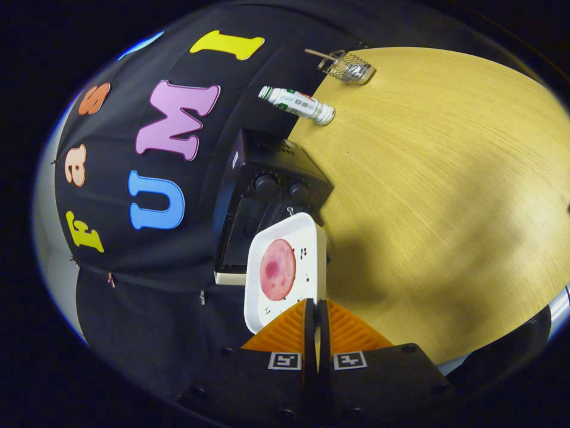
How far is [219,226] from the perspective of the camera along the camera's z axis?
15.66 inches

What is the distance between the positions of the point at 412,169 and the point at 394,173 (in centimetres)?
3.4

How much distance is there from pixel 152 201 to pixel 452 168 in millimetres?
1033

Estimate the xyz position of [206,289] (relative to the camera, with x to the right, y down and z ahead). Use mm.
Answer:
(-502, 510, 1044)

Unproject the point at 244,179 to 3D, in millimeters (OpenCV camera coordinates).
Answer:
(-67, -64, 311)

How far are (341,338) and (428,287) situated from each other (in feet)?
0.616

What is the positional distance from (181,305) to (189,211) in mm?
683

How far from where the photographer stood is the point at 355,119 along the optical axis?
0.356 meters

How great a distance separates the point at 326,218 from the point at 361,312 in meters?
0.229

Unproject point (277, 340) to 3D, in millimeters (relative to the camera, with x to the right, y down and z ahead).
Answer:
(-8, 79, 87)

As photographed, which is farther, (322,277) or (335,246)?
(335,246)

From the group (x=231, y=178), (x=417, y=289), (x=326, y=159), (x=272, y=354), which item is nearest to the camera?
(x=272, y=354)

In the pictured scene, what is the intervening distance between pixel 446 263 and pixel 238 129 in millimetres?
808

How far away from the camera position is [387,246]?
260 mm

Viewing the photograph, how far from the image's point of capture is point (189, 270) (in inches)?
39.48

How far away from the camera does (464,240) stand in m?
0.152

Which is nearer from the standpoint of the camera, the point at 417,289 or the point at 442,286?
the point at 442,286

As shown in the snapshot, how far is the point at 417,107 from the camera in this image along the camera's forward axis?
21.6 cm

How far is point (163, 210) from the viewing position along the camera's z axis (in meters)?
0.811

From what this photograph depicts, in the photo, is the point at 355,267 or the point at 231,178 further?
the point at 231,178

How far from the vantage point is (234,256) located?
45.7 centimetres

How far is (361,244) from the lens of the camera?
30.9 cm

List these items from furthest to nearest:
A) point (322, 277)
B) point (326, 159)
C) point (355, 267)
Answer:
1. point (326, 159)
2. point (355, 267)
3. point (322, 277)
